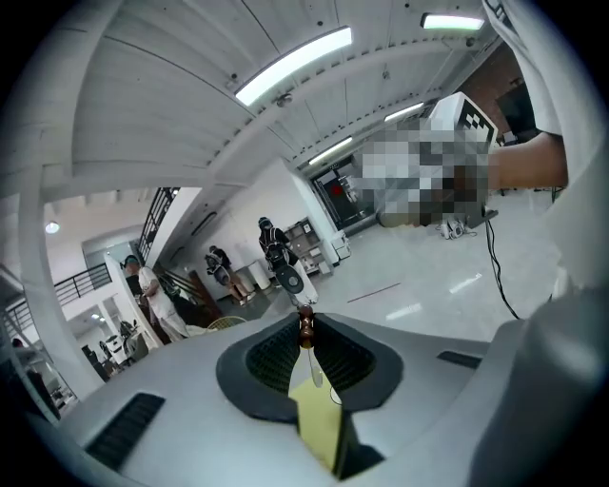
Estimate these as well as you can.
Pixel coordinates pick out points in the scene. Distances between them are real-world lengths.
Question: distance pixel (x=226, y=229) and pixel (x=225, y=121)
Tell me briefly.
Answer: Estimated: 273 centimeters.

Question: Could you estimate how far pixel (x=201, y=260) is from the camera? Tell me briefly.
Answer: Depth: 406 centimeters.

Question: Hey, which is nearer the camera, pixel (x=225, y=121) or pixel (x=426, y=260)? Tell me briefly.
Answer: Pixel (x=225, y=121), I think.

